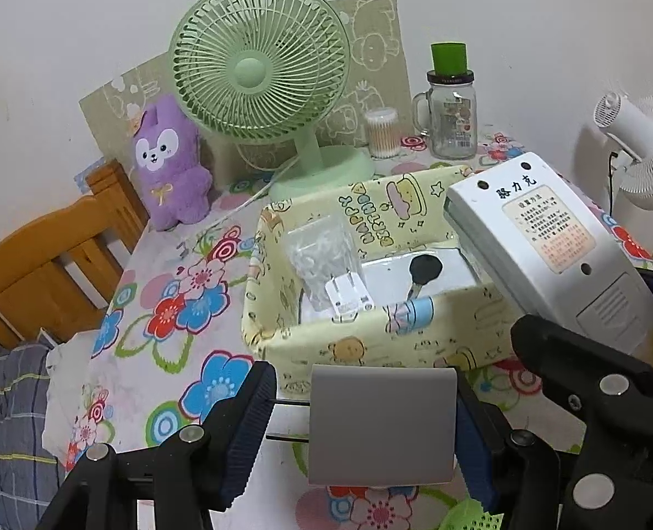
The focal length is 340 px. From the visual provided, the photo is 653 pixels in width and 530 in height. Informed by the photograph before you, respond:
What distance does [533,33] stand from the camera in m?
0.470

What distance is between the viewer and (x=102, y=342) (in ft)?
1.235

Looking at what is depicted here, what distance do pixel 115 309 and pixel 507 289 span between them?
49.3 centimetres

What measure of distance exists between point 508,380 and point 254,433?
0.216 meters

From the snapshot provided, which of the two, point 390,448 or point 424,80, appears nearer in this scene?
point 390,448

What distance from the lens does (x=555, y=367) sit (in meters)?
0.070

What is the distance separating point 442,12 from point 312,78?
0.352 m

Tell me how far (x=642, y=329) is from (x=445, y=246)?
0.874ft

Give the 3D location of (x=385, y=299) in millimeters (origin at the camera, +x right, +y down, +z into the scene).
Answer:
(55, 32, 309)

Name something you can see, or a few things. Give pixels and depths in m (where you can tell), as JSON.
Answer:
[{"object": "green fan", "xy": [263, 79], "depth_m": 0.325}, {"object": "table", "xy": [175, 337], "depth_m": 0.352}, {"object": "jar", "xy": [453, 117], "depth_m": 0.447}, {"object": "purple plush", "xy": [172, 167], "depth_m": 0.489}, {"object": "grey adapter", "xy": [381, 425], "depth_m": 0.089}, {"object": "clear bag", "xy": [318, 255]}]

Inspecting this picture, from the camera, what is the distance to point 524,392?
21.3 cm

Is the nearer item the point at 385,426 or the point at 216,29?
the point at 385,426

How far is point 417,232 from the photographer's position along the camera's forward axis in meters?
0.321

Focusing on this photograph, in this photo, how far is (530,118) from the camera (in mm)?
596

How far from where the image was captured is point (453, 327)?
19.1cm

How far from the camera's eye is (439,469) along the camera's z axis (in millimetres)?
82

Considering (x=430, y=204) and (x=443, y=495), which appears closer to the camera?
(x=443, y=495)

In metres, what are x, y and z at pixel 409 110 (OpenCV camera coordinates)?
(0.151, -0.293, 0.577)
